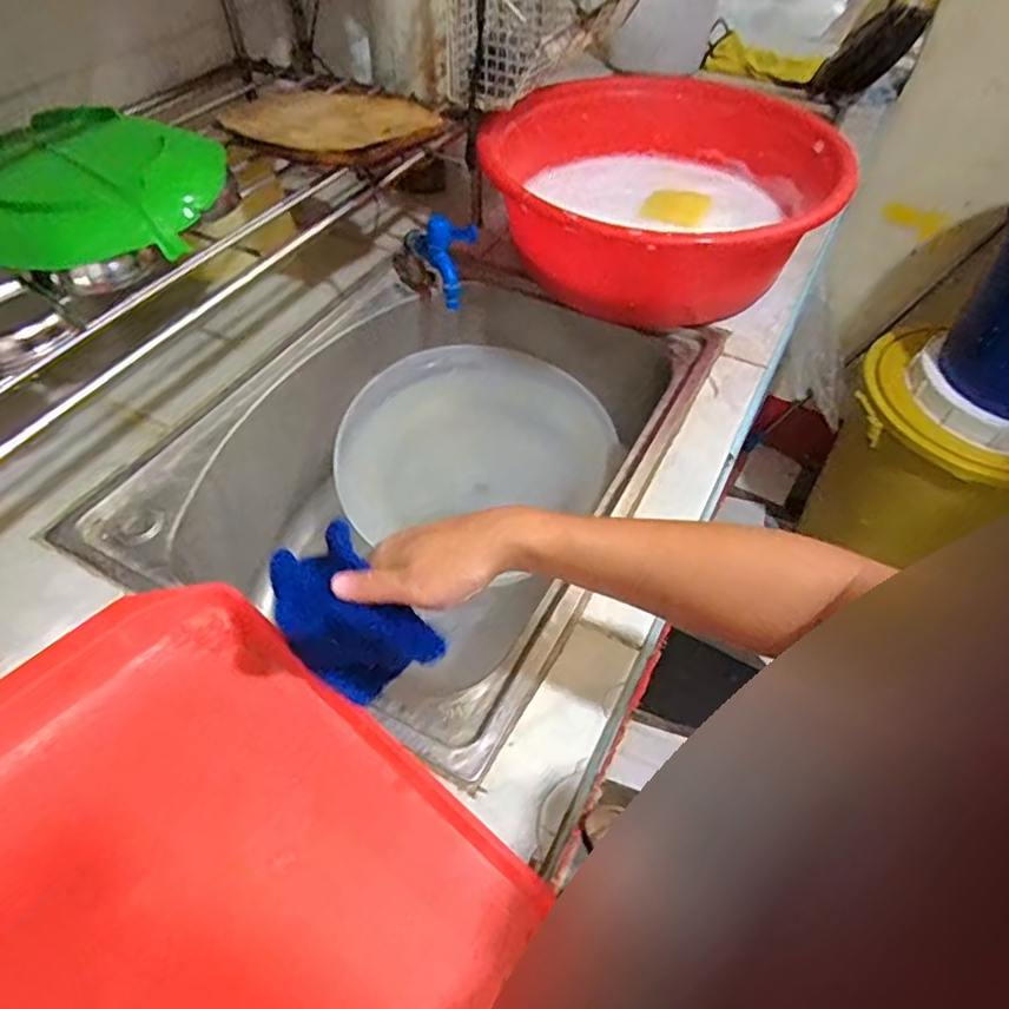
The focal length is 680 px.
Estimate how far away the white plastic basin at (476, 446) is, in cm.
87.8
